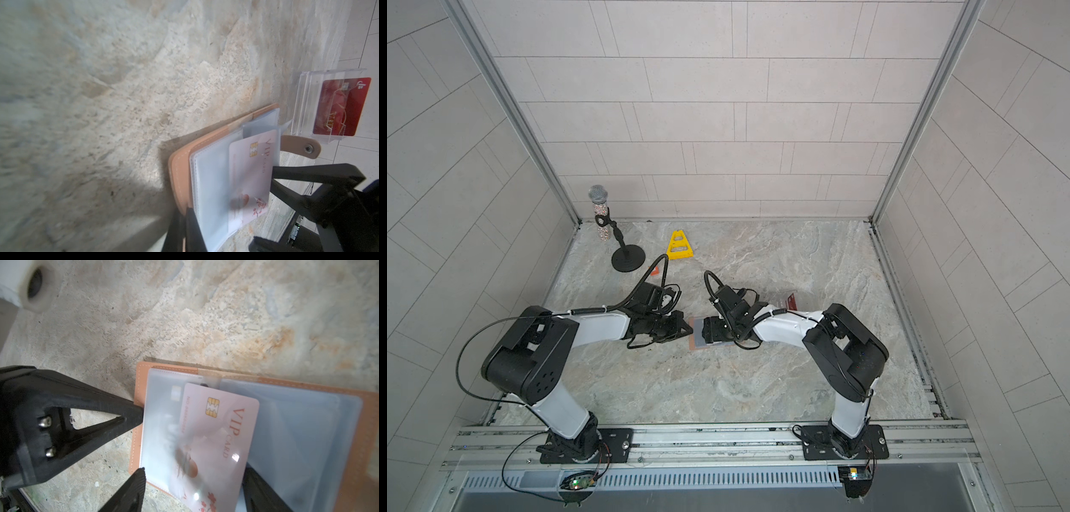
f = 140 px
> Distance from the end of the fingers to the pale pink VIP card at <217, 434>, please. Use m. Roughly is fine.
0.03
